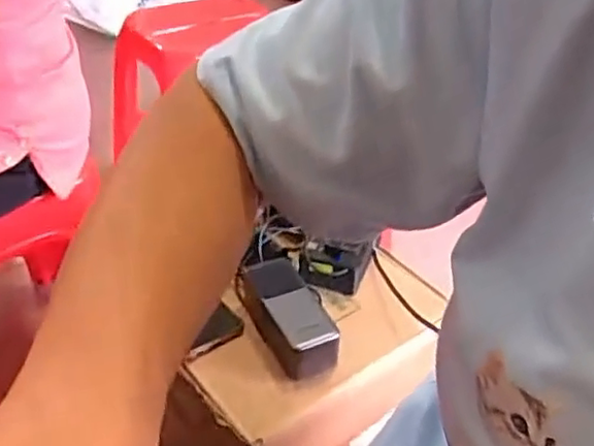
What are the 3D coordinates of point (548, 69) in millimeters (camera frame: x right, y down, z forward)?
(88, -54, 224)

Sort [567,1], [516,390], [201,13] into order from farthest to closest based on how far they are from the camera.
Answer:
1. [201,13]
2. [516,390]
3. [567,1]

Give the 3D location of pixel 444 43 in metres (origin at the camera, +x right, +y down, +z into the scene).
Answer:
(0.057, -0.068, 0.247)

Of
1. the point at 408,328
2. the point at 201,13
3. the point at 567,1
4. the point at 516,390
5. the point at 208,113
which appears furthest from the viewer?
the point at 201,13

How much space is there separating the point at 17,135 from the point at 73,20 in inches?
65.46

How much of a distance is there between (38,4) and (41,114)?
0.432 feet

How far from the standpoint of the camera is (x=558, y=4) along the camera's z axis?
219 mm

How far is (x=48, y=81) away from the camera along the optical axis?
0.82 metres

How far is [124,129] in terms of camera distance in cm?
152.9

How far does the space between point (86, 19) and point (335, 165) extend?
2268mm

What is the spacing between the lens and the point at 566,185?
0.23 meters

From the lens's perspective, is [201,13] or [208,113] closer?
[208,113]

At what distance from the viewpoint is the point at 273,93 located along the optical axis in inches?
11.33

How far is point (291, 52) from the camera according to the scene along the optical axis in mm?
291

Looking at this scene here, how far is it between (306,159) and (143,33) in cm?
120.3

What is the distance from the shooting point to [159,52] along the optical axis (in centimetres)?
139.9

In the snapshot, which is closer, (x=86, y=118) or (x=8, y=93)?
(x=8, y=93)

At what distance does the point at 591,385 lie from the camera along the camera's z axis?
22.7 cm

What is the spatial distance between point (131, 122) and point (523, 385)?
1.42 meters

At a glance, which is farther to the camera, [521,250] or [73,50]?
[73,50]

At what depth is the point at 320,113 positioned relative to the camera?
28.2cm

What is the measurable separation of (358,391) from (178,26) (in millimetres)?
1013

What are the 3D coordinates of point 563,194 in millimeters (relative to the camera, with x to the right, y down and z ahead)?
(96, -10, 229)
